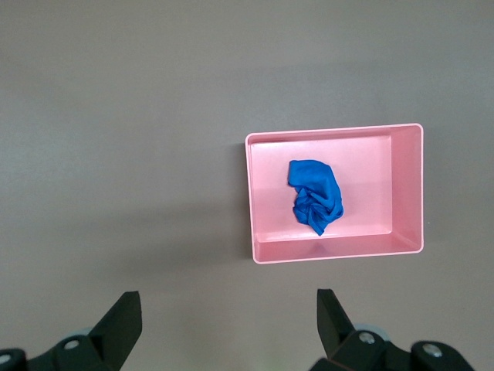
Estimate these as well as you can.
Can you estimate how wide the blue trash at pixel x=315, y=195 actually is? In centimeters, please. 9 centimeters
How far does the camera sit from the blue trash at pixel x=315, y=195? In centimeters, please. 58 centimeters
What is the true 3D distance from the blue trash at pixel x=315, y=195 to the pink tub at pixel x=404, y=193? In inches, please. 7 inches
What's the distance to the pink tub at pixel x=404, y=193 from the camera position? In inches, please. 23 inches
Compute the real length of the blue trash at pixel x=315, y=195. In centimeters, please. 15 centimeters
